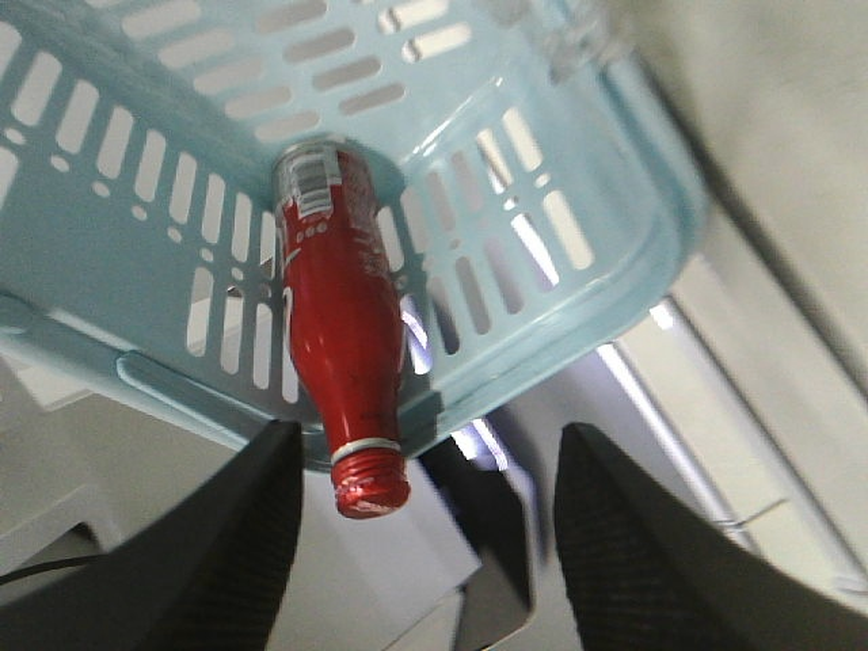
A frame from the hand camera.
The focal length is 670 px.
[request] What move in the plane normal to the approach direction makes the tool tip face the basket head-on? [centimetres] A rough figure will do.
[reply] Right: 5 cm / up: 1 cm.
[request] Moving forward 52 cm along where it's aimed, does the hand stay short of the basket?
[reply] No.
